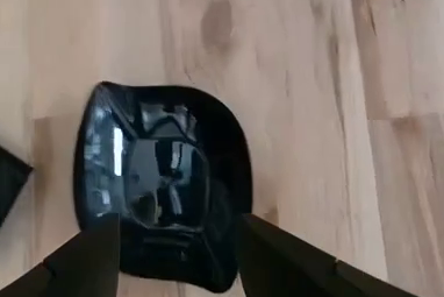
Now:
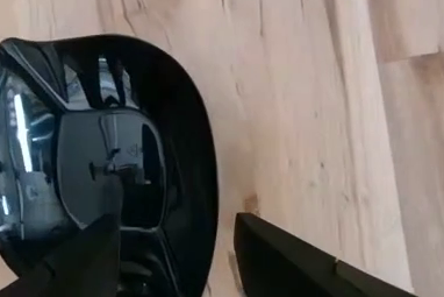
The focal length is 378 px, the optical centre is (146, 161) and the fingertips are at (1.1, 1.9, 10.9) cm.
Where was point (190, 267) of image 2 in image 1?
[226, 255]
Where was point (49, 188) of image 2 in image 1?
[120, 194]
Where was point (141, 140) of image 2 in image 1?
[190, 162]
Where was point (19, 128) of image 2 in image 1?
[104, 149]
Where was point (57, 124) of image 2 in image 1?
[130, 147]
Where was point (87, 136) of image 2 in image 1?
[152, 157]
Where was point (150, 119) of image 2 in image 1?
[199, 147]
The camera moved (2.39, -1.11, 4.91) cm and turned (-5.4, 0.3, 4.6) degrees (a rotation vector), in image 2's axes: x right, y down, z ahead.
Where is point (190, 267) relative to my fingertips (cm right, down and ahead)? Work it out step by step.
In image 1: (226, 255)
Lens distortion: small
With the camera's turn undone = (226, 255) rotated by (5.4, -0.3, -4.6) degrees = (228, 211)
Parallax in y = 211 - 267 = -56 px
Pixels from centre = 211 - 161 = 50 px
Depth = (focal length * move down - pixels from centre * move ahead) / parallax = (378 * (-1.11) - 50 * 4.91) / (-56) = (-419.58 - 245.5) / (-56) = -665.08 / (-56) = 11.9 cm
Right of the camera = (x - centre x) * depth / focal length = (190 - 146) * 11.9 / 378 = 1.4 cm
Down from the camera = (y - centre y) * depth / focal length = (267 - 161) * 11.9 / 378 = 3.3 cm
Offset = (right, down, depth) - fingertips = (1.4, 3.3, 11.9) - (1.1, 1.9, 10.9) = (0.3, 1.4, 1.0) cm
Between the fingers? maybe
